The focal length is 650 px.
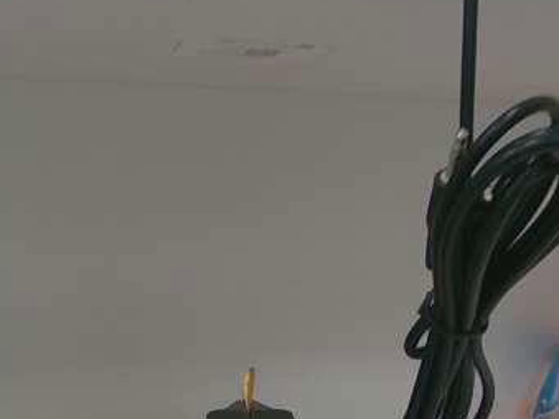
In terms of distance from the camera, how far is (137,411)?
0.410 meters

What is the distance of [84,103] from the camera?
39.2cm

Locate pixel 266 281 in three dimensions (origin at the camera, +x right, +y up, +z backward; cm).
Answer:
(-1.0, -4.9, -43.9)

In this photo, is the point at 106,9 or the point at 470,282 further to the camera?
the point at 106,9

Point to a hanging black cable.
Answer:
(485, 286)

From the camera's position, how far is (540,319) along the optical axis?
525 mm

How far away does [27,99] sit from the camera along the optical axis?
14.93 inches

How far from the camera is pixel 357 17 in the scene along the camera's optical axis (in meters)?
0.257

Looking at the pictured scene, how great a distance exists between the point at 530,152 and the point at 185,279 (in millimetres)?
294

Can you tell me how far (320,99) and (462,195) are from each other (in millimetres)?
292

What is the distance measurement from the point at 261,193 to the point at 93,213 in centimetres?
11.2

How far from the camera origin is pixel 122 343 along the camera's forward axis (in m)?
0.405

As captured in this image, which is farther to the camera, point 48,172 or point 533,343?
point 533,343

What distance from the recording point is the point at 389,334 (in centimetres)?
47.7

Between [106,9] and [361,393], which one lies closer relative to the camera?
[106,9]

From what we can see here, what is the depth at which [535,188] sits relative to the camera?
168mm

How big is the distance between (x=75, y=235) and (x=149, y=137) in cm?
7.7

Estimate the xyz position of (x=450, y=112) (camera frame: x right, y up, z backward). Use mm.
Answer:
(122, 68, -487)
